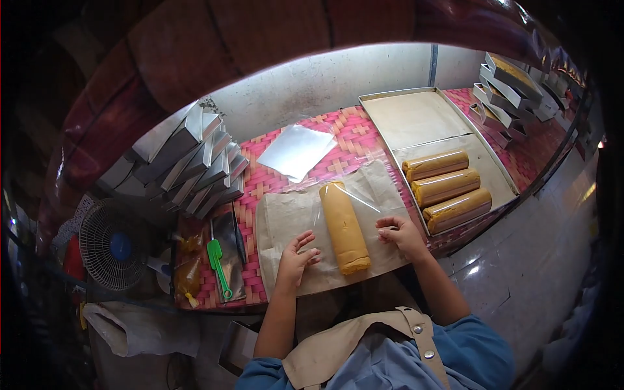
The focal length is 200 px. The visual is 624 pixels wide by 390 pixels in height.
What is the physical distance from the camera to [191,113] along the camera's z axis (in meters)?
0.452

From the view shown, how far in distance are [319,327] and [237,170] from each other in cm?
55.1

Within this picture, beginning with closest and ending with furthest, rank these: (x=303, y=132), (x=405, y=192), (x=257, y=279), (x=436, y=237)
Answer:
(x=436, y=237) < (x=257, y=279) < (x=405, y=192) < (x=303, y=132)

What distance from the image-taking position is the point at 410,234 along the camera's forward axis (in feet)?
1.218

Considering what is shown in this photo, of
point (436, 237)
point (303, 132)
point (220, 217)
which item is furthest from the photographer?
point (303, 132)

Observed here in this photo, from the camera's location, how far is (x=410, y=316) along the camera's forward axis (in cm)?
24.2

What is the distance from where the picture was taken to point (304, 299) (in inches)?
19.64

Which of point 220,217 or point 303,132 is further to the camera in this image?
point 303,132

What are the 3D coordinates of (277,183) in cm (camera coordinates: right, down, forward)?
(-9.7, -3.2, 63.0)

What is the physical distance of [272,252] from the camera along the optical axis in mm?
498

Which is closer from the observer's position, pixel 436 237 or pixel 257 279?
pixel 436 237

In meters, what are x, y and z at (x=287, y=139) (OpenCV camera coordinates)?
(-0.077, -0.200, 0.727)

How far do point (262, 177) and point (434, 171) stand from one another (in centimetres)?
53.5

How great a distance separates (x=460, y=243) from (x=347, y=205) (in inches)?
31.62

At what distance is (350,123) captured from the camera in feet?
2.287

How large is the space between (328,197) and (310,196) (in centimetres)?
8.8

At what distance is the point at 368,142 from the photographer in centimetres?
63.3

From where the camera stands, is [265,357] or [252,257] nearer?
[265,357]

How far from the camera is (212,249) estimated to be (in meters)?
0.549

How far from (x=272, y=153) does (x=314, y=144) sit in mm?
153

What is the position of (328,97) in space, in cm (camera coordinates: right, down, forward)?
(8.3, -39.9, 75.9)

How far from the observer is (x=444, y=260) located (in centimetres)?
92.0

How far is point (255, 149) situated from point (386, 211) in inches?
20.82
